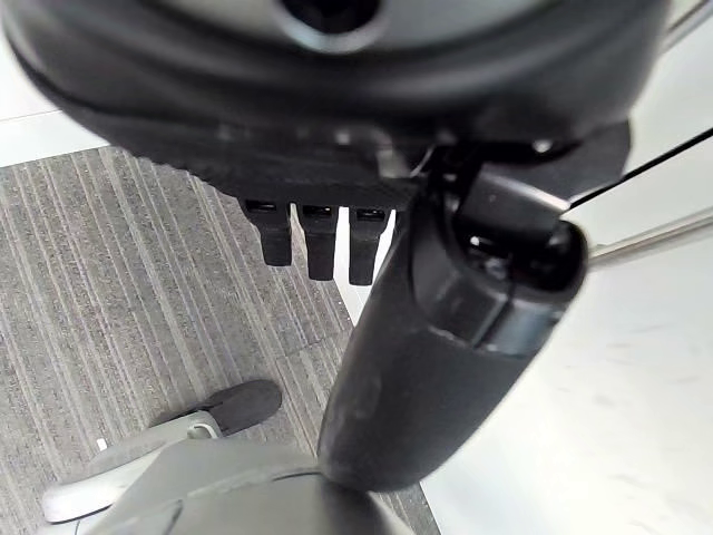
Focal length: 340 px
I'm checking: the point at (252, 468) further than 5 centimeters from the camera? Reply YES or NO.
YES
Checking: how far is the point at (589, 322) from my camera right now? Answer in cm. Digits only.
17.6
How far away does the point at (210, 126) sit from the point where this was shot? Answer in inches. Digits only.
2.0
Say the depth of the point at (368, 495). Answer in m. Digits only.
0.094
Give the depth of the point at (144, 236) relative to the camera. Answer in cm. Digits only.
56.8
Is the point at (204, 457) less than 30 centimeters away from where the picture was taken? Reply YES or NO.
YES
